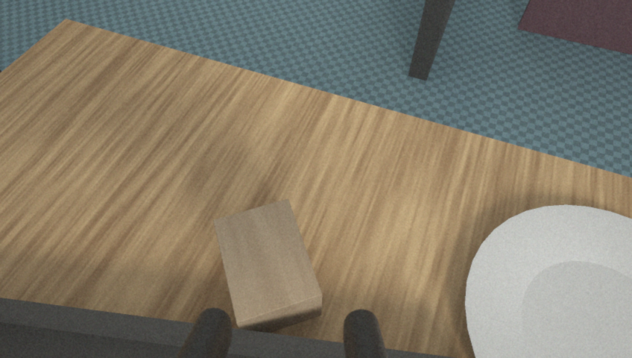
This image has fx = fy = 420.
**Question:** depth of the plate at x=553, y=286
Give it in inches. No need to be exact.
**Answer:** 10in

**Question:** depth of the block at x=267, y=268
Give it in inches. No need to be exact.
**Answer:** 9in

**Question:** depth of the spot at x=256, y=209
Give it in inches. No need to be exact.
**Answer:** 10in

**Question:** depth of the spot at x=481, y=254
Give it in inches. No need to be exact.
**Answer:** 10in

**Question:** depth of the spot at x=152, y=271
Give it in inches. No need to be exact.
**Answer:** 10in

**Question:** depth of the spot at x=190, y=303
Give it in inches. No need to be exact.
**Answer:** 10in

